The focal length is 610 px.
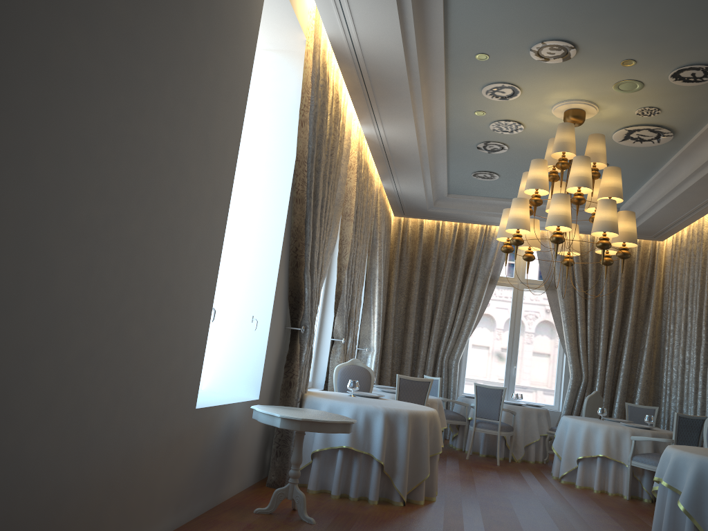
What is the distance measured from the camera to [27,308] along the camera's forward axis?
2.37 meters

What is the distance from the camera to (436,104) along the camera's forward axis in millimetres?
7179

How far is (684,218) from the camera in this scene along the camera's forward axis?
9615 mm

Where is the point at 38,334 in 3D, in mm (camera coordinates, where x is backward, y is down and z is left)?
(-2452, 275, 1262)

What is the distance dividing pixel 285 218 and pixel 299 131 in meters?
0.83

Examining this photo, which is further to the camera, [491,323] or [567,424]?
[491,323]

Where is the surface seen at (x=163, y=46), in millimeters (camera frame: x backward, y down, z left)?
(-3167, -1130, 984)

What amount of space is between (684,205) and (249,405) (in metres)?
7.18

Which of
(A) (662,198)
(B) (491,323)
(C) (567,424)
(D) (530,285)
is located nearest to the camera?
(C) (567,424)

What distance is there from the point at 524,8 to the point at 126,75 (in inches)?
144

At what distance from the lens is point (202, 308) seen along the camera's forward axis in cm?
400

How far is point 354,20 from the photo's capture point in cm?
523

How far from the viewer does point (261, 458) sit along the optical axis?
18.6 ft

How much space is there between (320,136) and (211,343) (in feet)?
7.29

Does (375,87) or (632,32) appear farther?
(375,87)

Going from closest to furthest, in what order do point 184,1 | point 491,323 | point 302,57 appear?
point 184,1 → point 302,57 → point 491,323

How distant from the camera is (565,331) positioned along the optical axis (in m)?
11.1

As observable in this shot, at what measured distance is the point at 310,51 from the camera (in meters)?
5.57

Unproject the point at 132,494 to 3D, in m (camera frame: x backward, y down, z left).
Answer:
(-3.35, 1.25, 1.21)

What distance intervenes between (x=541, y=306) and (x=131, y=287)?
16339 millimetres

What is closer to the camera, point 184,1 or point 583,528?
point 184,1

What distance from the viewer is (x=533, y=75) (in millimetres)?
6297

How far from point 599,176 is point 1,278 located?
6.10m
